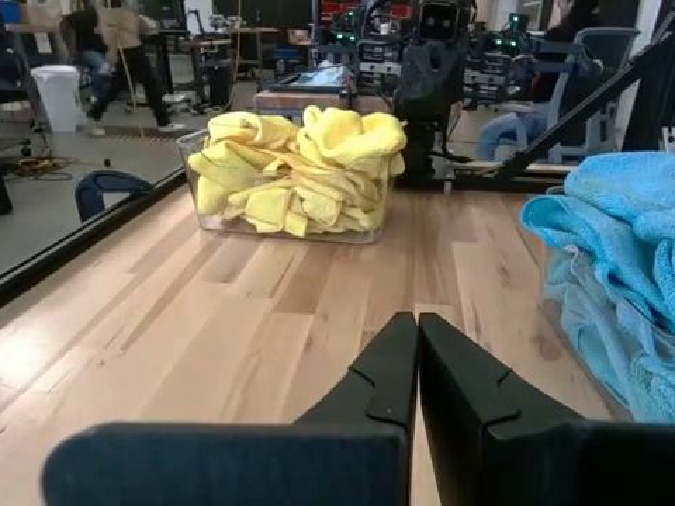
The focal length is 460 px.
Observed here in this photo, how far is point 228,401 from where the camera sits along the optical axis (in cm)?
31.4

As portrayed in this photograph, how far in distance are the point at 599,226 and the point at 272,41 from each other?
4657 millimetres

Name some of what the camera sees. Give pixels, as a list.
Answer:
- clear basket (287, 234)

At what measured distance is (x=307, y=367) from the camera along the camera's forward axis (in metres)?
0.34

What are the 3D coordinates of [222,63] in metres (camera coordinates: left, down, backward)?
(1.083, -1.804, -4.464)

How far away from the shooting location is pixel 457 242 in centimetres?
54.2

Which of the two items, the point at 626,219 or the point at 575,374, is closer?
the point at 626,219

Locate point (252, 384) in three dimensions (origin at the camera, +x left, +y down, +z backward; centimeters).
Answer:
(6.0, 9.4, -32.9)

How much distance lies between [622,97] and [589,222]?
21.03 inches

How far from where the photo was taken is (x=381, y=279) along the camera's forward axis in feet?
1.52

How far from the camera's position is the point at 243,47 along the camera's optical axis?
4.42m

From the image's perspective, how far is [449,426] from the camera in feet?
0.24

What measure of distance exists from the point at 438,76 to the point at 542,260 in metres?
0.23

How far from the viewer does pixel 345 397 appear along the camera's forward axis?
66 mm

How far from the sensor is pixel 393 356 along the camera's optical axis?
0.259ft

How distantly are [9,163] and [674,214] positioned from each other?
4.30m

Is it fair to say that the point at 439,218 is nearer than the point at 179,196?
Yes

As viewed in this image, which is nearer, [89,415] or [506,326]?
[89,415]
